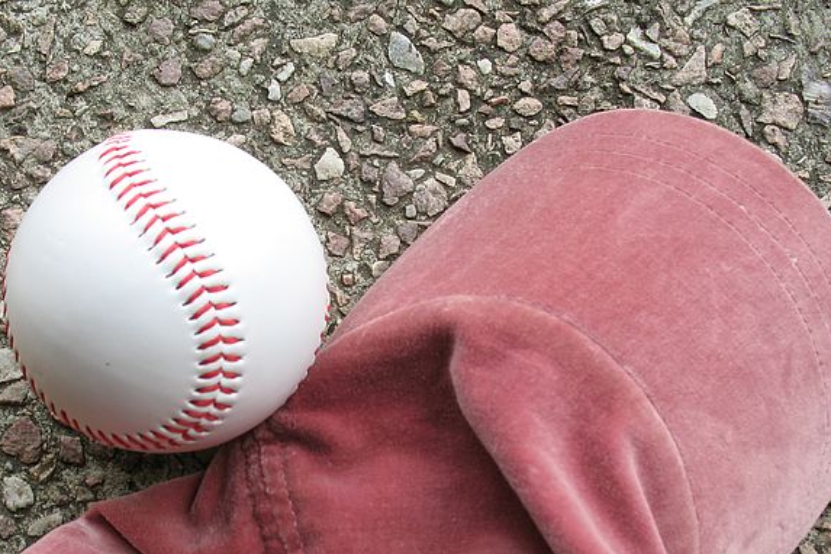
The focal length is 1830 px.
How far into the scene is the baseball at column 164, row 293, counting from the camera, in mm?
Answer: 405 mm
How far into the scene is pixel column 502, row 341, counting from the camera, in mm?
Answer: 427 mm
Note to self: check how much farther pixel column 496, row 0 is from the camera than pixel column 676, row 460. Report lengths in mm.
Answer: 126 mm
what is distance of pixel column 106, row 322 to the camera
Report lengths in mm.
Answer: 403 mm
